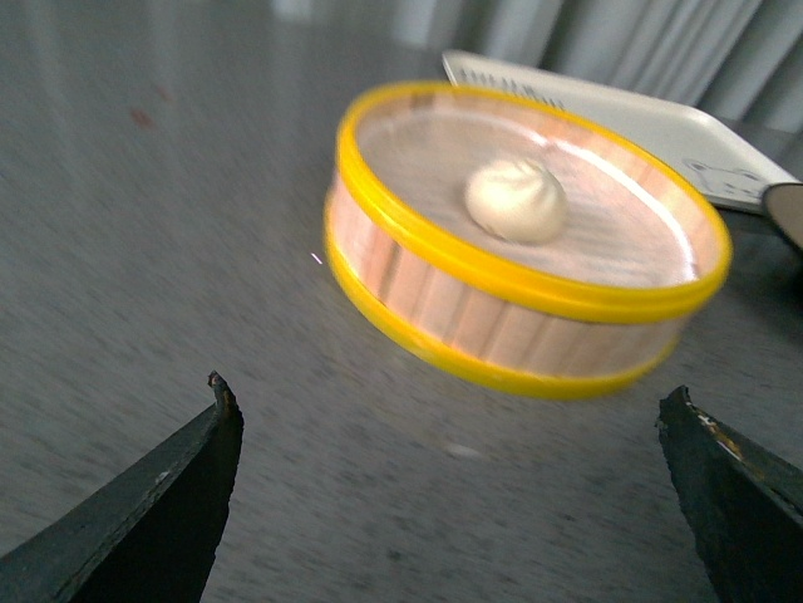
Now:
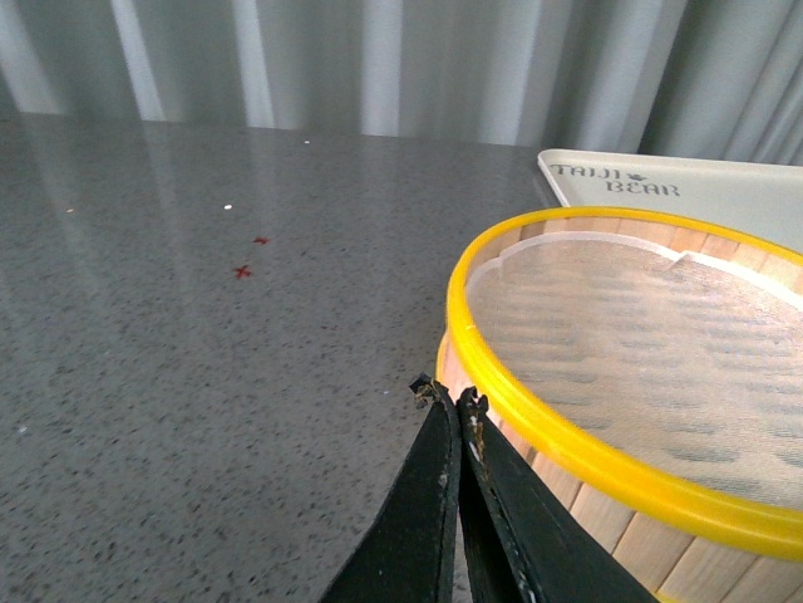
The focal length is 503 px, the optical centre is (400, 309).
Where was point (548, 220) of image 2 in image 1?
[437, 93]
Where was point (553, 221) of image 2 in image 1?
[441, 95]
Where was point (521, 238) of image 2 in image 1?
[412, 106]
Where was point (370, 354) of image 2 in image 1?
[267, 197]
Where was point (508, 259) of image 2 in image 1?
[401, 127]
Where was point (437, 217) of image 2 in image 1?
[342, 97]
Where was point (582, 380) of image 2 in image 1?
[450, 221]
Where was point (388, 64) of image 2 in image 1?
out of view
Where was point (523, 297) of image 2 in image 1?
[410, 158]
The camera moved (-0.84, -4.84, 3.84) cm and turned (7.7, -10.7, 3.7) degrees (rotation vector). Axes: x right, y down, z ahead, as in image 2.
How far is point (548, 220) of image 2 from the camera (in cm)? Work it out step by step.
In image 1: (437, 93)
Lens distortion: small
With the camera's turn undone = (437, 93) rotated by (-7.7, 10.7, -3.7) degrees = (518, 160)
Shift in y = 160 − 220 = -60 px
Pixels from centre = 160 − 309 = -149 px
Depth = (focal length × move down − pixels from centre × move ahead) ÷ shift = (503 × (-4.84) − (-149) × 3.84) ÷ (-60) = (-2434.52 − (-572.16)) ÷ (-60) = -1862.36 ÷ (-60) = 31.0 cm
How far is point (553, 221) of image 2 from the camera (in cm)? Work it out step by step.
In image 1: (441, 95)
Lens distortion: small
With the camera's turn undone = (441, 95) rotated by (-7.7, 10.7, -3.7) degrees = (522, 161)
Shift in y = 161 − 221 = -60 px
Pixels from centre = 161 − 309 = -148 px
Depth = (focal length × move down − pixels from centre × move ahead) ÷ shift = (503 × (-4.84) − (-148) × 3.84) ÷ (-60) = (-2434.52 − (-568.32)) ÷ (-60) = -1866.2 ÷ (-60) = 31.1 cm
